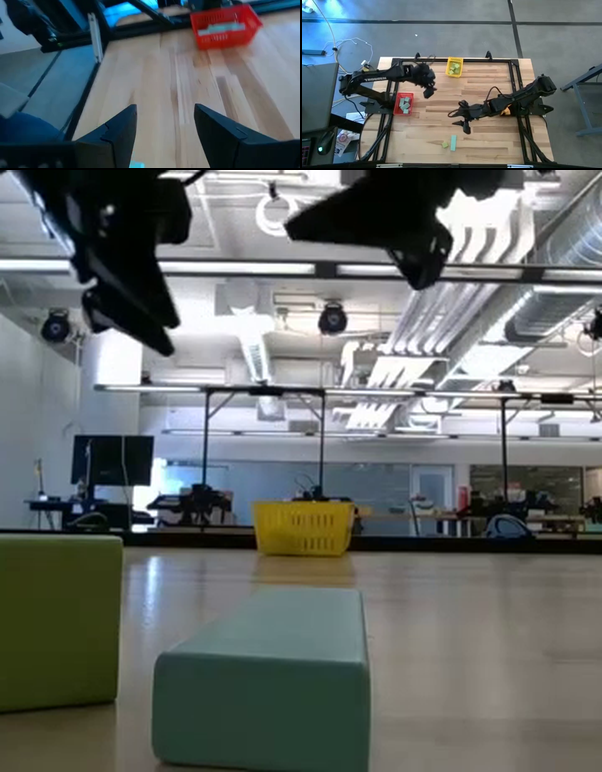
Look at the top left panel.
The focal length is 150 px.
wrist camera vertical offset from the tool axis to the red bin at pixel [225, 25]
6.2 cm up
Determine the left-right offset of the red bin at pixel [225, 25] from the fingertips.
19.2 cm right
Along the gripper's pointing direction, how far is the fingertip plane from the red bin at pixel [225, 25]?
36.4 cm
